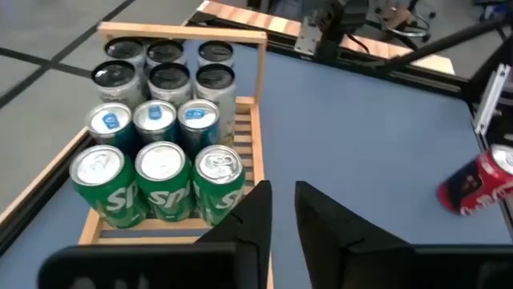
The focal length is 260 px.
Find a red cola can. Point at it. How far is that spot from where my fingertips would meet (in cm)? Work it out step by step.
Where the fingertips would meet: at (282, 191), depth ≈ 11.0 cm
Red cola can: at (478, 185), depth ≈ 38.8 cm
Forward = object depth - fingertip depth = 38.8 - 11.0 = 27.8 cm
Right of the fingertips ≈ 32.2 cm
Down from the fingertips ≈ 4.0 cm
Distance = √(forward² + right² + down²) = √(27.8² + 32.2² + 4.0²) = 42.7 cm
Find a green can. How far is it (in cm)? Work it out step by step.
Position in the image: (102, 172)
Edge pixels: (91, 206), (132, 165)
Apparent span = √((132 - 91)² + (206 - 165)²) = 58 px
True span ≈ 6.8 cm
Depth = focal length · true span / apparent span = 260 · 6.8 / 58 = 30.5 cm
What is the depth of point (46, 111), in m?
1.578
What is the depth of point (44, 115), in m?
1.559
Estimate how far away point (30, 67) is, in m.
1.805
